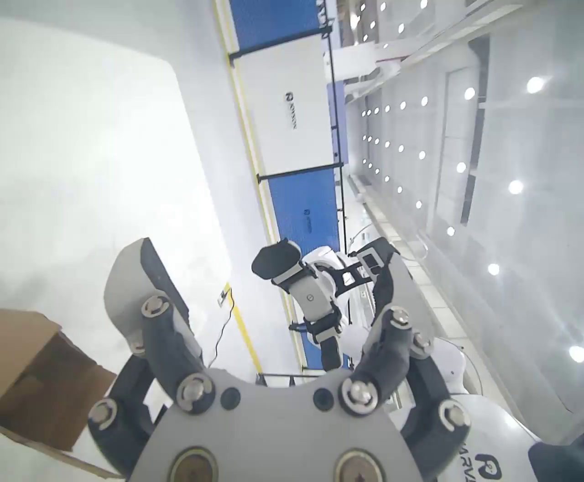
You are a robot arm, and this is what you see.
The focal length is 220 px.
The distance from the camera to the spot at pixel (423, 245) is 582 cm.
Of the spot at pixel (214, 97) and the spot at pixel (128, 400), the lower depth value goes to the spot at pixel (128, 400).
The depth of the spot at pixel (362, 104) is 598 cm.
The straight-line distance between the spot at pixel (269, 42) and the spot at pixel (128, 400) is 329 cm.
